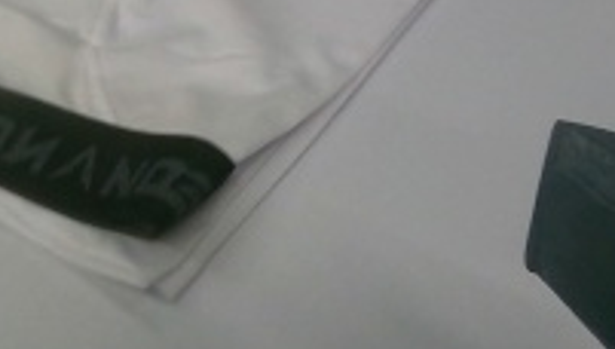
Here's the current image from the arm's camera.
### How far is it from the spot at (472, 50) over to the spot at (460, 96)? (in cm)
I'd say 2.5cm.

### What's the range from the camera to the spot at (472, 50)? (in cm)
About 26.3cm from the camera.

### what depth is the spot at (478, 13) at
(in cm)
About 27.6cm from the camera.

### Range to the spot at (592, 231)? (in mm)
I'd say 88mm.

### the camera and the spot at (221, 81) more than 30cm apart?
no

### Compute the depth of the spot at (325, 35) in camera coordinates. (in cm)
Somewhere near 26.5cm.

